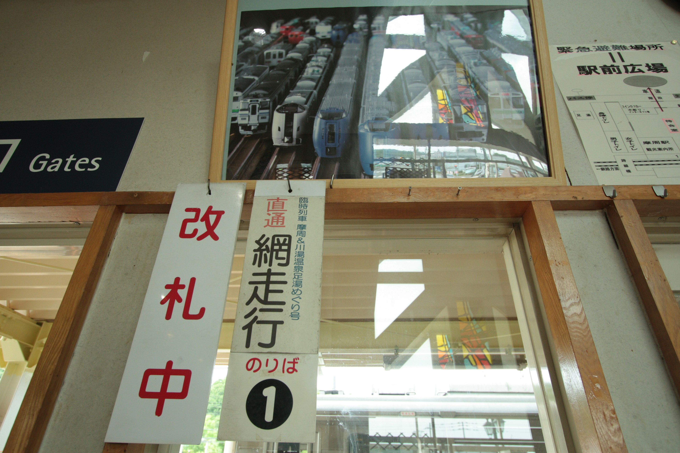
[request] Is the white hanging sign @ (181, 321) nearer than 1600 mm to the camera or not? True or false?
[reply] true
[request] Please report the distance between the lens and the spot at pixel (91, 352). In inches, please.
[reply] I'd estimate 42.7 in.
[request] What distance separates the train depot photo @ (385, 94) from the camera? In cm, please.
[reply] About 138.5 cm.
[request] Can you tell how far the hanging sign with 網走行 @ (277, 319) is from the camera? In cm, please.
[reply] Around 103.1 cm.
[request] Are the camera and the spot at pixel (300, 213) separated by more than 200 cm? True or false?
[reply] false
